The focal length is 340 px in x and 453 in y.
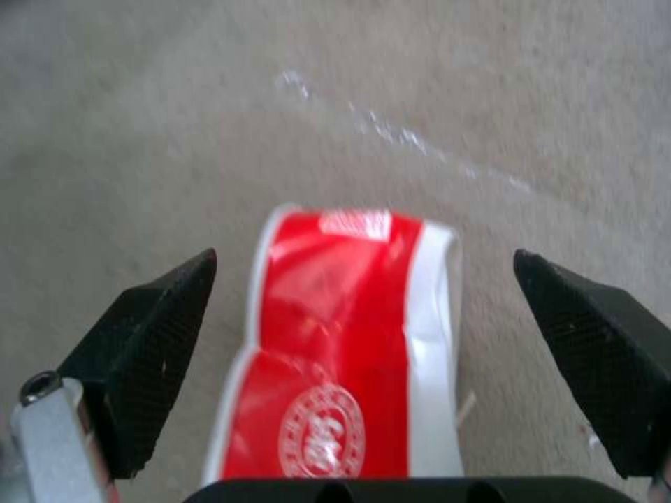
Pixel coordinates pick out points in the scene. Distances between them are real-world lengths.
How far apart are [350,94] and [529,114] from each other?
18.4cm

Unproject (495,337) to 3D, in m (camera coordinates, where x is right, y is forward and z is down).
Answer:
(0.111, 0.239, 0.045)

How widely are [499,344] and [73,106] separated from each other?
47.2cm

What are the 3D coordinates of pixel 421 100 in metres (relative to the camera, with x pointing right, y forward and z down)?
(0.091, 0.366, -0.123)

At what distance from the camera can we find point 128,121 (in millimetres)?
373

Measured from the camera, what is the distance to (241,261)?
0.944 ft

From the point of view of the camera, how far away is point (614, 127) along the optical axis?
334 millimetres

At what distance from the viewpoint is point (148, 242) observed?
0.30 metres

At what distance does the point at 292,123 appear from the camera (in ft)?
1.18

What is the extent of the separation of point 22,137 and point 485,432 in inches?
19.71

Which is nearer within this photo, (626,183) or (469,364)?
(469,364)

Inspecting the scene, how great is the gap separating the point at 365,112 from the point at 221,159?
0.15m

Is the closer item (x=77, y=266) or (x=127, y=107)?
(x=77, y=266)

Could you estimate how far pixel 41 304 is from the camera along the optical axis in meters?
0.28

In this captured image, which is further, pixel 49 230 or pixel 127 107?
pixel 127 107

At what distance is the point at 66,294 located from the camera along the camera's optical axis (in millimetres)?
280

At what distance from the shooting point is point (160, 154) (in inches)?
13.72

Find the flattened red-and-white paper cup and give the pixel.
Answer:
[342, 351]
